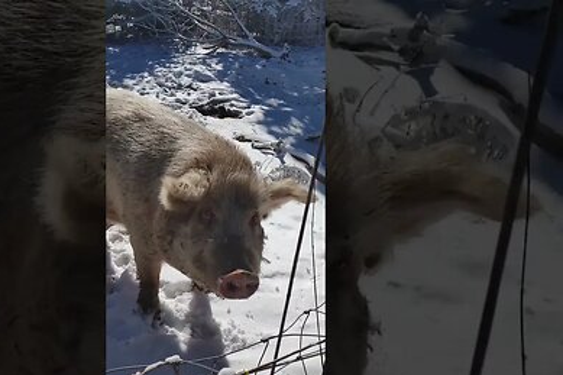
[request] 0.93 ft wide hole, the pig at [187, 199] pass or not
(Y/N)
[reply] N.
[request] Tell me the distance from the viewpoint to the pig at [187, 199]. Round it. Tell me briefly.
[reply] Somewhere near 12 ft.
